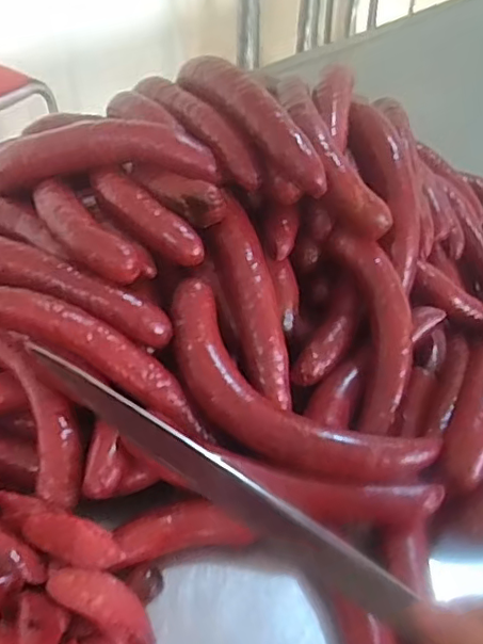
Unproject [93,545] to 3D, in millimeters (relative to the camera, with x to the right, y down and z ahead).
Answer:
(-118, 178, 474)

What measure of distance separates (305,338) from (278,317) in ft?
0.248

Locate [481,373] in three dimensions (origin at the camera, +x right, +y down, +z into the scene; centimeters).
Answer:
(22.5, 4.8, 55.9)

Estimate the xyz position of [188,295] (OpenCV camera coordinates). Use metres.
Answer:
(-0.046, -0.021, 0.551)

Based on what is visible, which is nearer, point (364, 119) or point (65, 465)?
point (65, 465)

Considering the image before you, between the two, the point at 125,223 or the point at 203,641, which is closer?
the point at 203,641

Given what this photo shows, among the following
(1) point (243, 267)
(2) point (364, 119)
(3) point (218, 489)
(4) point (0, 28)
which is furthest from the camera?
(4) point (0, 28)

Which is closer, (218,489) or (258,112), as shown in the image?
(218,489)

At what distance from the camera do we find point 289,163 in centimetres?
55.3

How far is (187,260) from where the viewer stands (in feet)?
1.834

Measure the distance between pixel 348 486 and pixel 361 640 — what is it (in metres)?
0.119

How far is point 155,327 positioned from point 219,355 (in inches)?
2.35

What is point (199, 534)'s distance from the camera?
0.494m

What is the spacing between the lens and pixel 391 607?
1.012 ft

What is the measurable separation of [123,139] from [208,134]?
0.078 m

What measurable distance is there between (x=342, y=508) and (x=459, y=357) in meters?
0.237

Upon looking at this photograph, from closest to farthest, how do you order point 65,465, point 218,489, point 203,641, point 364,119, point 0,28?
point 218,489, point 203,641, point 65,465, point 364,119, point 0,28

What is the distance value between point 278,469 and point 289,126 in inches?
11.98

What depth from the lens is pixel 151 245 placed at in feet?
1.861

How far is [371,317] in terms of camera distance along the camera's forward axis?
1.906ft

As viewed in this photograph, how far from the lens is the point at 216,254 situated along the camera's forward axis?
583 millimetres

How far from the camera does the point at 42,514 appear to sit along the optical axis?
47.8 cm

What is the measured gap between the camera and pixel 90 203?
64.6 centimetres
